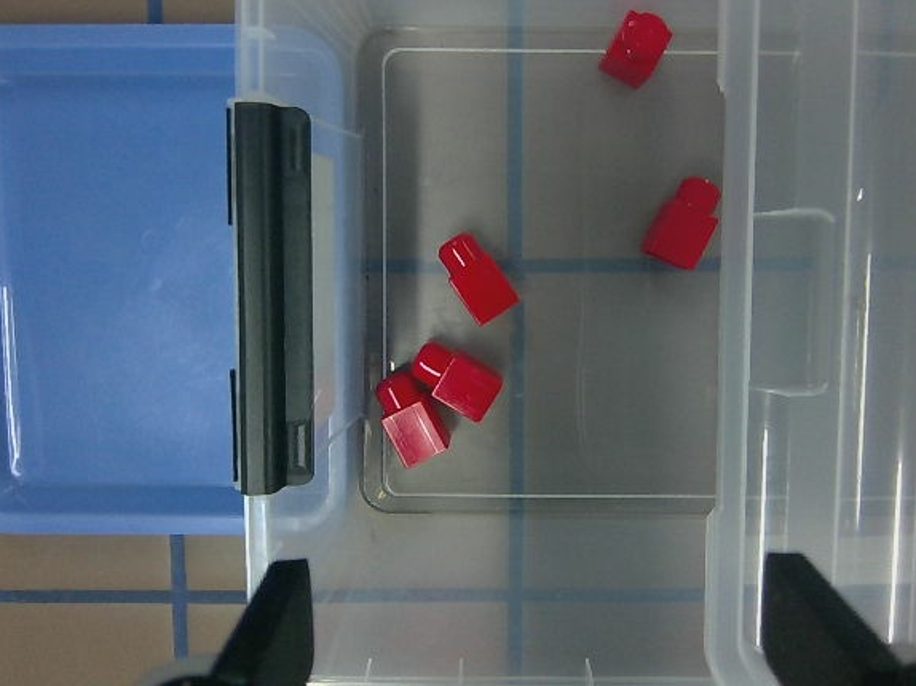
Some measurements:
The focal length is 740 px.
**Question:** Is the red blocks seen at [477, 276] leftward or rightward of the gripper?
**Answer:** Pretty sure it's left.

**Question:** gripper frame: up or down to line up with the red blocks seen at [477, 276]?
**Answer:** The gripper should go up.

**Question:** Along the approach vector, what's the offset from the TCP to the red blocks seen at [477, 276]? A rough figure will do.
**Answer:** Estimated 0.31 metres.

